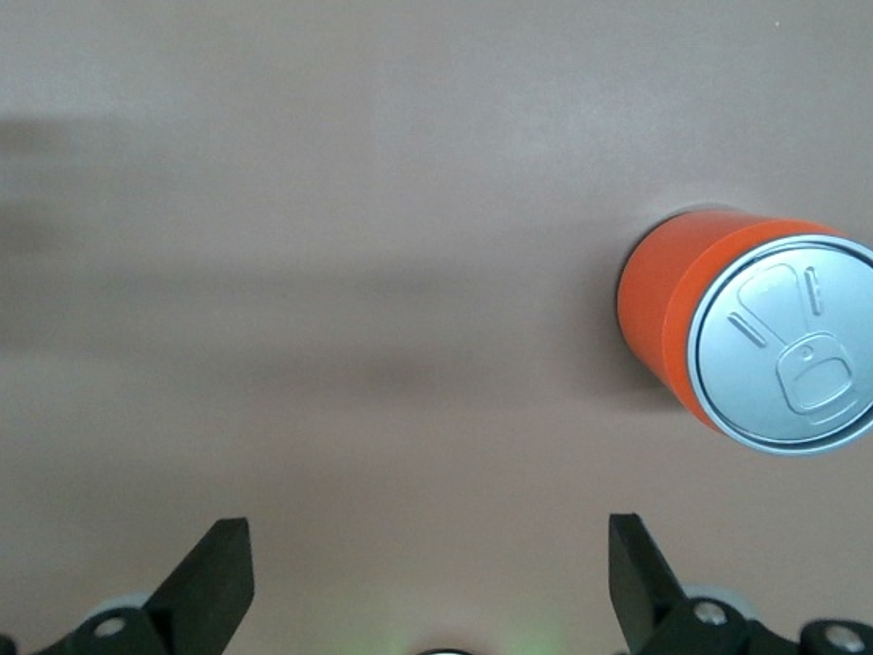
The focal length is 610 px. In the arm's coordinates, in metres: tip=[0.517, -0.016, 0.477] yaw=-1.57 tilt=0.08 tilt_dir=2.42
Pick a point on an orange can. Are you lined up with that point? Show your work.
Orange can: pixel (749, 339)
Spot straight below the gripper: (481, 279)
Offset right in the image ≈ 0.200 m
Offset up in the image ≈ -0.016 m
Image right, in the arm's axes = (cos(yaw), sin(yaw)) = (cos(-1.57), sin(-1.57)) = (0.001, -1.000)
Image up, in the arm's axes = (-sin(yaw), cos(yaw)) = (1.000, 0.001)
Move = offset right × image right + offset up × image up = 0.200 × (0.001, -1.000) + (-0.016) × (1.000, 0.001) = (-0.016, -0.200) m
New position = tip + move = (0.517, -0.016) + (-0.016, -0.200) = (0.501, -0.216) m
Distance to move = √((-0.016)² + (-0.200)²) = 0.201 m
Lined up (within 0.02 m)? 0.201 ≥ 0.02, so no
